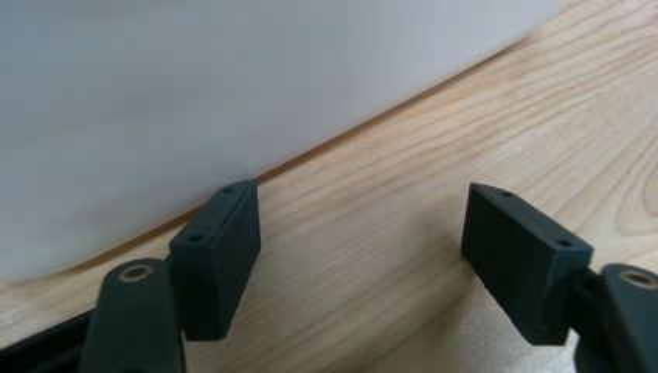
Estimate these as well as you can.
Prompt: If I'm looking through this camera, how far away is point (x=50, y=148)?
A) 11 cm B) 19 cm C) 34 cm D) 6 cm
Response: D

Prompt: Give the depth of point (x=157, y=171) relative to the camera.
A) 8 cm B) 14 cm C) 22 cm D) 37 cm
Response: A

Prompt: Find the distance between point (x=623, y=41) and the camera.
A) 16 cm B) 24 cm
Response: A

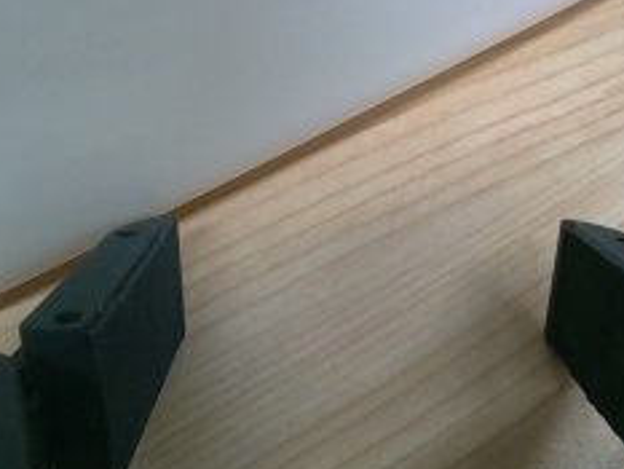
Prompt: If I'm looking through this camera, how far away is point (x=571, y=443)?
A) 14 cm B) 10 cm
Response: B

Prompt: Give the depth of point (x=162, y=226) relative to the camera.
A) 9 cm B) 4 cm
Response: A

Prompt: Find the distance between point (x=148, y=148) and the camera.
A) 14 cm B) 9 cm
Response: B

